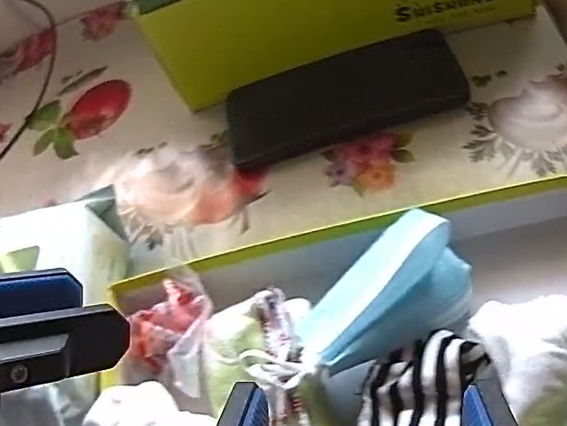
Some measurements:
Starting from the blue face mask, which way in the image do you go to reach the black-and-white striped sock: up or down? down
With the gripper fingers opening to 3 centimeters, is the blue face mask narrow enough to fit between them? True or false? false
